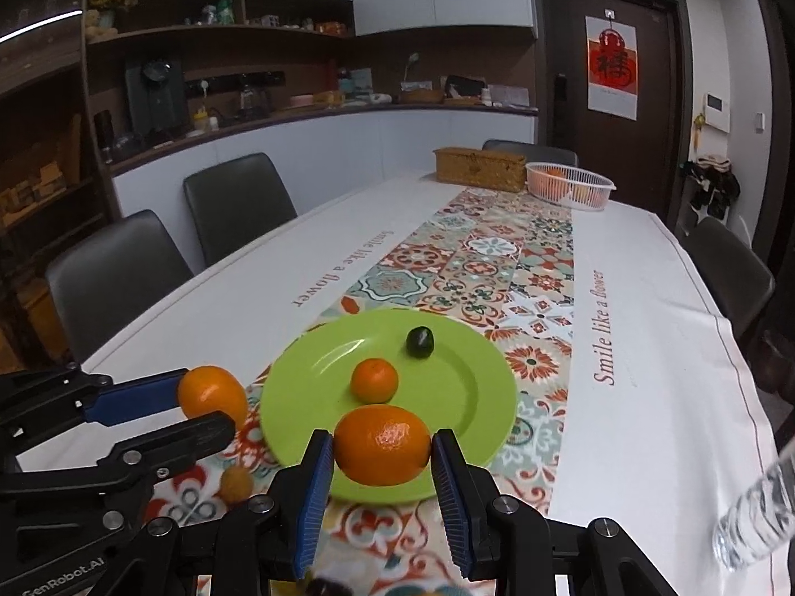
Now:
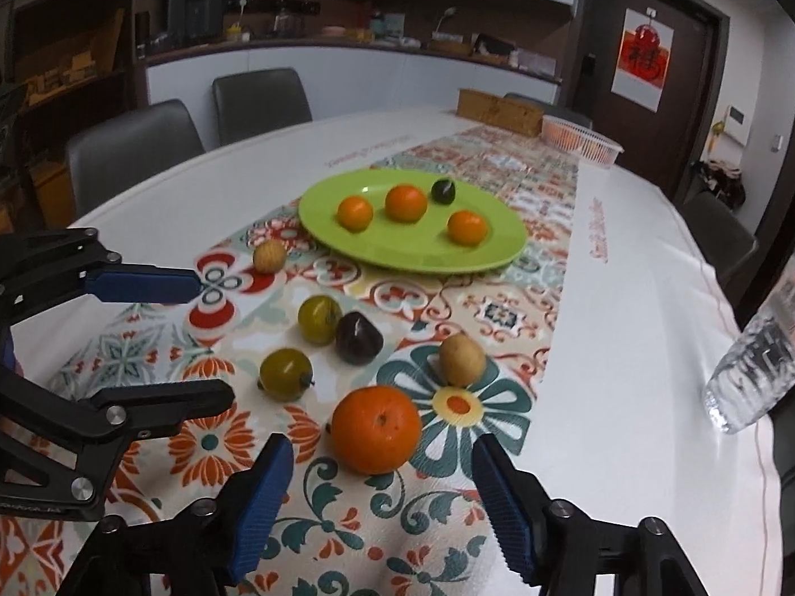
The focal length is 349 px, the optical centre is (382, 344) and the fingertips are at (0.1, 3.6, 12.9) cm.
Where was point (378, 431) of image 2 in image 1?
out of view
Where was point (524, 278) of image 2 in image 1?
[514, 458]
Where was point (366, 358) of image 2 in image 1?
out of view
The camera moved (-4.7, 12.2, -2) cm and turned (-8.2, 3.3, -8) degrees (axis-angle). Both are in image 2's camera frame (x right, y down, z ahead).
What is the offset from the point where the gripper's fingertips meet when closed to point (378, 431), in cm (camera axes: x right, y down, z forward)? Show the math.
Same point in image 1: out of view, so can't triangulate
Depth by eye ≈ 14.1 cm
Right of the camera = (x − centre x) × depth ÷ focal length = (378 − 382) × 14.1 ÷ 349 = -0.2 cm
Down from the camera = (y − centre y) × depth ÷ focal length = (431 − 344) × 14.1 ÷ 349 = 3.5 cm
From the fingertips = (right, down, depth) − fingertips = (-0.2, 3.5, 14.1) − (0.1, 3.6, 12.9) = (-0.3, -0.1, 1.2) cm
Would closing now pinch that exact spot? maybe
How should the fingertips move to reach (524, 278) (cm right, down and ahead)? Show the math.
Same point in image 1: (514, 458)
Lens distortion: too large to triangulate
Depth by eye ≈ 28.2 cm
Right of the camera ≈ 12.4 cm
Down from the camera ≈ -5.8 cm
From the fingertips = (right, down, depth) − fingertips = (12.4, -5.8, 28.2) − (0.1, 3.6, 12.9) = (12.3, -9.4, 15.3) cm
Would closing now pinch that exact spot? no
